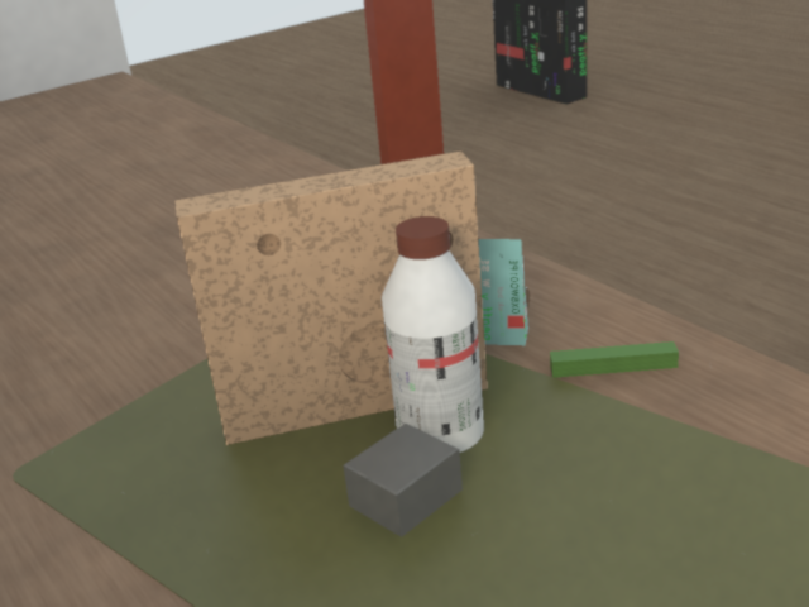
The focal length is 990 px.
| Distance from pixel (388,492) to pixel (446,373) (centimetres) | 8.1 |
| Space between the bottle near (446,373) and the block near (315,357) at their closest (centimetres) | 0.5 |
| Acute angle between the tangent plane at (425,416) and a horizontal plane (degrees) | 90 |
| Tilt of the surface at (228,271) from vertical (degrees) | 0 |
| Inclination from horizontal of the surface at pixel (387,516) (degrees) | 90 |
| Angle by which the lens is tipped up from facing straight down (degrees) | 62 |
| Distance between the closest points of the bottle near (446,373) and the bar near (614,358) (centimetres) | 6.4 |
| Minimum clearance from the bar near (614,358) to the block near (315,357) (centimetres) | 4.5 |
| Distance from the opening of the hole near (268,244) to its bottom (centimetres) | 0.7 |
